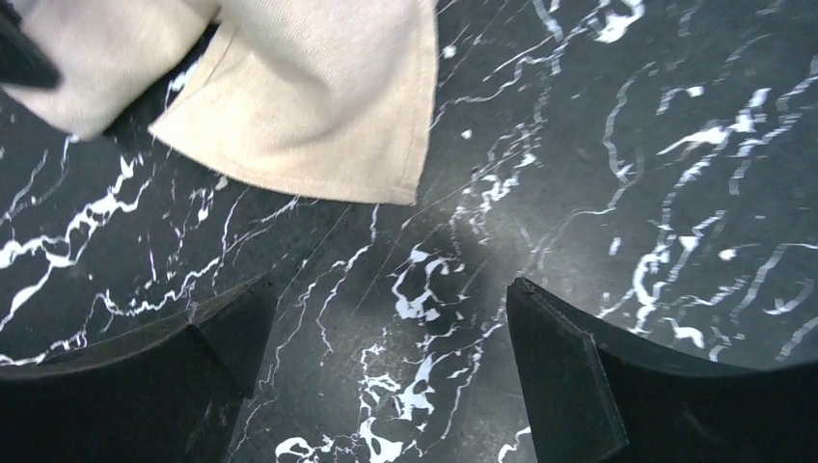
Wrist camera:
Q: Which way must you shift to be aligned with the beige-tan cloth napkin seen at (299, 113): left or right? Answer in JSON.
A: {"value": "left"}
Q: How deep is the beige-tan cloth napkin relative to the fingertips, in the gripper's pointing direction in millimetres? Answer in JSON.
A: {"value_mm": 113}
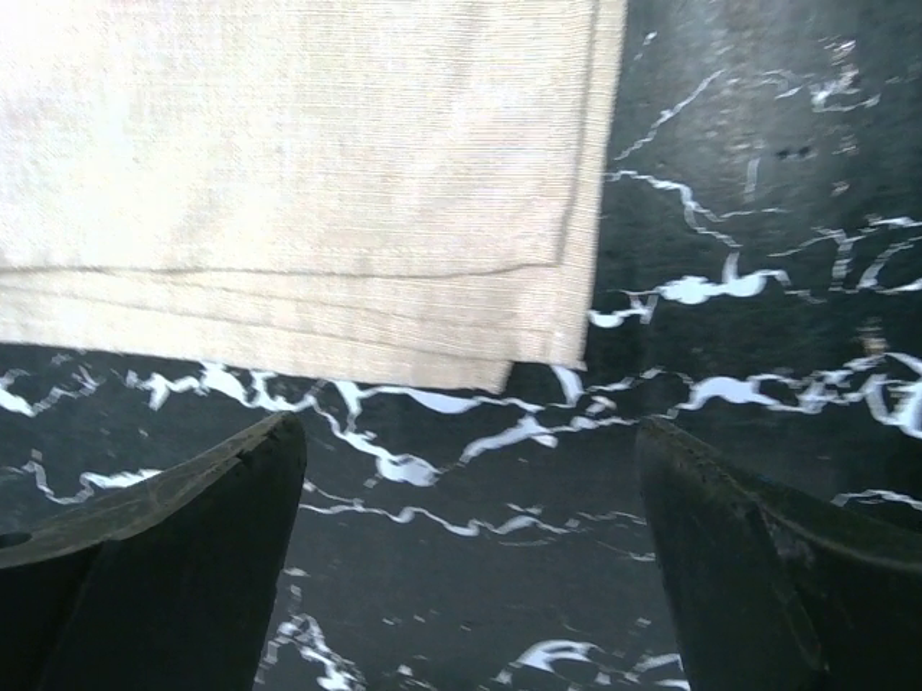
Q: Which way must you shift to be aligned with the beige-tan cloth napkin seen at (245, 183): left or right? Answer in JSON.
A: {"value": "left"}
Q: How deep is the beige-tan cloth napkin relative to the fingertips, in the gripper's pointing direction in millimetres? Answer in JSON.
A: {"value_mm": 84}
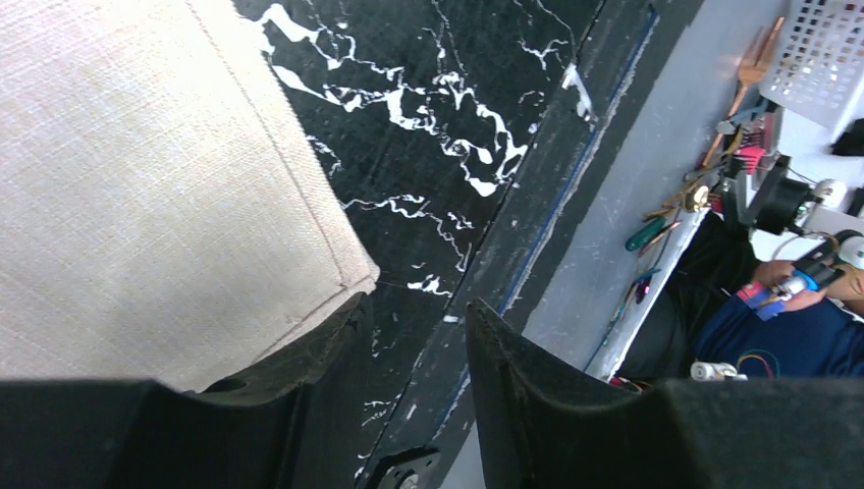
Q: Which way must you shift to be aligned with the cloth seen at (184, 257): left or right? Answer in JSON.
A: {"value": "left"}
